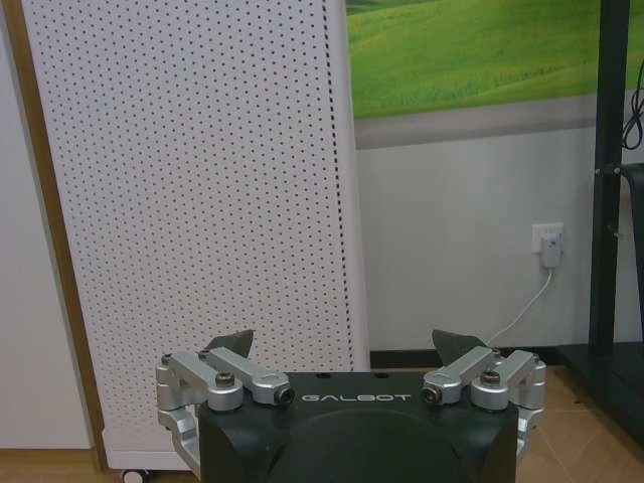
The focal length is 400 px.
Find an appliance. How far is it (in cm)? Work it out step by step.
Location: (190, 221)
Edges: (68, 236), (359, 214)
Apparent size = √((359 − 68)² + (236 − 214)²) = 292 px
Physical size ≈ 54.9 cm
Distance from the camera = focal length × physical size ÷ apparent size = 400 × 54.9 ÷ 292 = 75.2 cm
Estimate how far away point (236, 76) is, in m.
0.64
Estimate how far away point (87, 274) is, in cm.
75.3
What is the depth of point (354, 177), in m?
0.68
